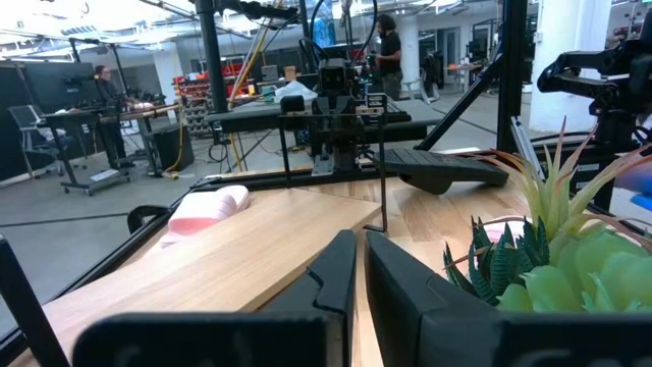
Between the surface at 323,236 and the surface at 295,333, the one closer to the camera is the surface at 295,333.
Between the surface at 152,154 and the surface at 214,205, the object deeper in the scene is the surface at 152,154.
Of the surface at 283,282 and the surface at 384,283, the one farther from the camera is the surface at 283,282.
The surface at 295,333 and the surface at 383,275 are 5 cm apart.
